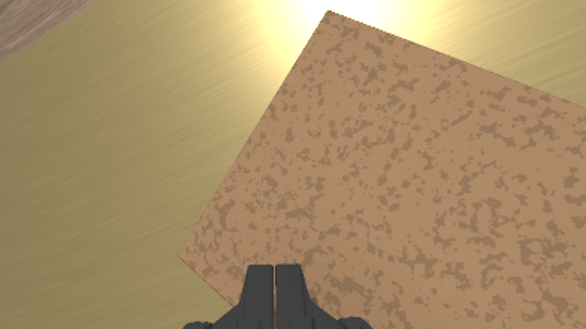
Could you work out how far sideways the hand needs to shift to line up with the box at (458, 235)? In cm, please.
6.6 cm right, approximately.
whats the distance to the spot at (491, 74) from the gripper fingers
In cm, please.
approx 11.4 cm
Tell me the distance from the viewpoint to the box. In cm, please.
11.3 cm.
